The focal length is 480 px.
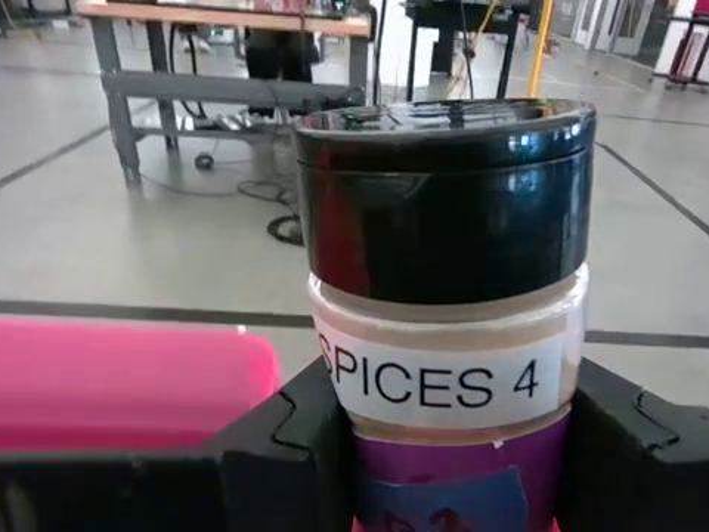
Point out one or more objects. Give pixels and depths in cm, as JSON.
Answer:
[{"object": "small spice jar", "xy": [443, 251], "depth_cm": 5.9}]

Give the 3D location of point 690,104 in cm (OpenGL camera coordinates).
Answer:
(369.1, 178.0, -492.4)

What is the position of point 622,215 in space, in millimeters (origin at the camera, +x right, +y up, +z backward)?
(1461, 278, -2481)

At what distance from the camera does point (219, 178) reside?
8.773ft

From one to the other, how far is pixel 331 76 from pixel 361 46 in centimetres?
48.2

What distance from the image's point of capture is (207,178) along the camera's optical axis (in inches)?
104.95

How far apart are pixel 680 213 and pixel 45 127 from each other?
12.819 feet

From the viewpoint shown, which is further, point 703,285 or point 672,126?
point 672,126

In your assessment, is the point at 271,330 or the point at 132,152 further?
the point at 132,152

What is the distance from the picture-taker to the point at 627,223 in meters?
2.377

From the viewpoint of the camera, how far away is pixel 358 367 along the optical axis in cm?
6.8

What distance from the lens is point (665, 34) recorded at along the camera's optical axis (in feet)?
17.540

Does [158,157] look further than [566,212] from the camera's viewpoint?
Yes

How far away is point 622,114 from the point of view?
4.366 meters

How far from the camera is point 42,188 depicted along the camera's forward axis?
8.040ft

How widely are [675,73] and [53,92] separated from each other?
6411mm

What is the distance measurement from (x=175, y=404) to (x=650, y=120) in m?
5.199

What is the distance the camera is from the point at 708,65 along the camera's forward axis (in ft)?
16.826
